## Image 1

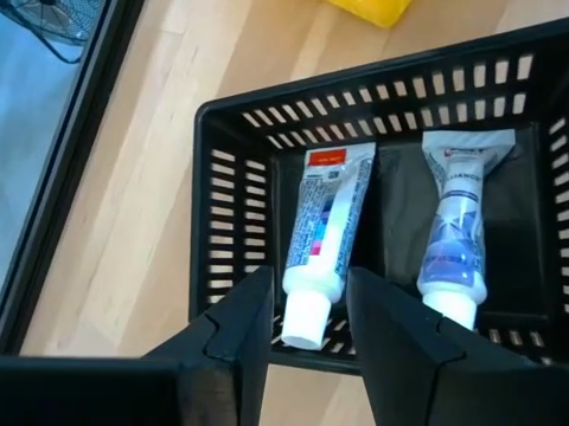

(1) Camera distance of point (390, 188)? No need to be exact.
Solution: Approx. 19 centimeters
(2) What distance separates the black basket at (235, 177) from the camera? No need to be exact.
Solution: Approx. 19 centimeters
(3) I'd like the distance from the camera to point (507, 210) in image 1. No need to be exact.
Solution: Approx. 16 centimeters
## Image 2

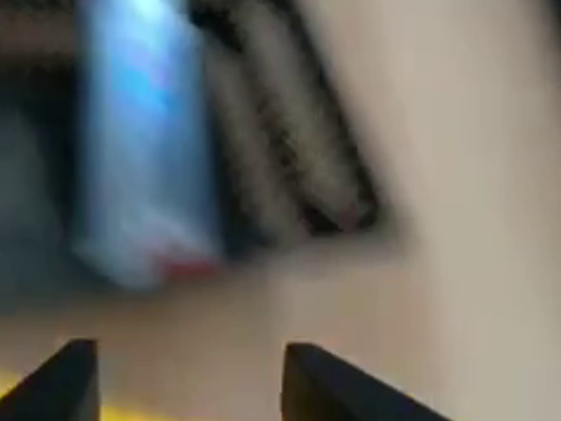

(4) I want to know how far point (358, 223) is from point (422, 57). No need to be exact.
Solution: Approx. 14 centimeters
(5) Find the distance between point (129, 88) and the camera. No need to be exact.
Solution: Approx. 21 centimeters
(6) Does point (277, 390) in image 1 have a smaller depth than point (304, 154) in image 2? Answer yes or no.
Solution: Yes
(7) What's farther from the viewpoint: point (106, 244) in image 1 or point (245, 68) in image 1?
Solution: Point (106, 244) in image 1
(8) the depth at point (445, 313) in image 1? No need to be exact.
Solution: Approx. 13 centimeters
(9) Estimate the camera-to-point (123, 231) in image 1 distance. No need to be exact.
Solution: Approx. 27 centimeters
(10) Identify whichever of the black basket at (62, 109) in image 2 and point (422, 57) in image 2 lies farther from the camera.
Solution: Point (422, 57) in image 2
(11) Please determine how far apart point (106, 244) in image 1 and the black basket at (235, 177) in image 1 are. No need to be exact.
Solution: Approx. 14 centimeters
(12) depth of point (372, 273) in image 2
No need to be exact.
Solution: Approx. 28 centimeters
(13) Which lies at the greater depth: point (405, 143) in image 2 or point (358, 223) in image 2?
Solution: Point (405, 143) in image 2
